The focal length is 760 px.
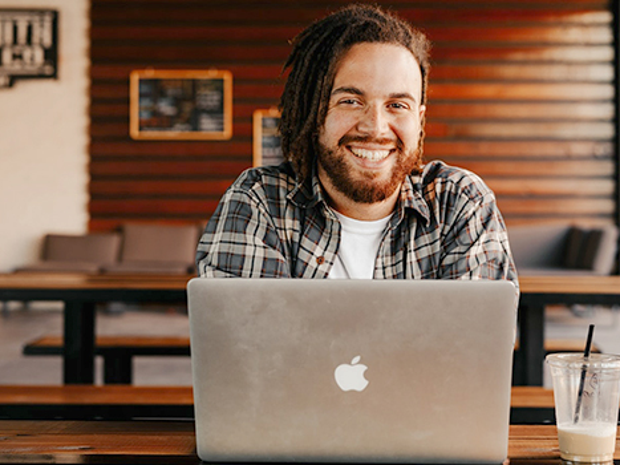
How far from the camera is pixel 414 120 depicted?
1433 mm

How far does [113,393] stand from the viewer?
6.99 feet

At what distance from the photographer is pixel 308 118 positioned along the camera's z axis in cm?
151

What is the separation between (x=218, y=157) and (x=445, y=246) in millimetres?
5594

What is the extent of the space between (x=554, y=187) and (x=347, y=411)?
625cm

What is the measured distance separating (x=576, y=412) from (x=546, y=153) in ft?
20.0

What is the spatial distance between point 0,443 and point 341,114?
2.60ft

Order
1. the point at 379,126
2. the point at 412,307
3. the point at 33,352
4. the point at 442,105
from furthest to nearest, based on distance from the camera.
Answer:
the point at 442,105, the point at 33,352, the point at 379,126, the point at 412,307

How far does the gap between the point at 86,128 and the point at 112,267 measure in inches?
54.1

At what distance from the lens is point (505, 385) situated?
794 millimetres

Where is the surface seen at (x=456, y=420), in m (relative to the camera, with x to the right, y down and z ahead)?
(0.16, 0.20, 0.80)

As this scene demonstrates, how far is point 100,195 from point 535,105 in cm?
399

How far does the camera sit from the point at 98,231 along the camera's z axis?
23.0 ft

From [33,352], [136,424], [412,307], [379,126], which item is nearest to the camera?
[412,307]

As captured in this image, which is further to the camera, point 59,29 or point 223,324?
point 59,29

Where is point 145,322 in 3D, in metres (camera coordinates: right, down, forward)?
(-1.31, 0.72, 6.16)

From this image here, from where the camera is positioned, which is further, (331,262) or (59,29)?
(59,29)

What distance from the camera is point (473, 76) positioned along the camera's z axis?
6655mm

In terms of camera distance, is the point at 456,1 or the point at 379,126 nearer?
the point at 379,126

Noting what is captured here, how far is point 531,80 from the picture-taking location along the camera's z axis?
6.62 meters

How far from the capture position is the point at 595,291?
234 centimetres

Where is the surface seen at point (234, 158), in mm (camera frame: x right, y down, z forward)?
(-675, -663, 6874)

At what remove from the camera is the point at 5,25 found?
6956mm
